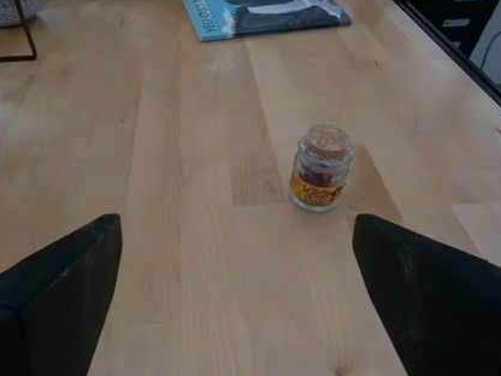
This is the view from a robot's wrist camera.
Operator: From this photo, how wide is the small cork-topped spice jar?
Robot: 3.9 centimetres
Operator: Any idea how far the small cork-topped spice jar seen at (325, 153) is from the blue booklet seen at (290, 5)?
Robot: 37.9 centimetres
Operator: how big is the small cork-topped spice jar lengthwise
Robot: 6.5 centimetres
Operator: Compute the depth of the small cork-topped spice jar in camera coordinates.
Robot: 27.0 centimetres
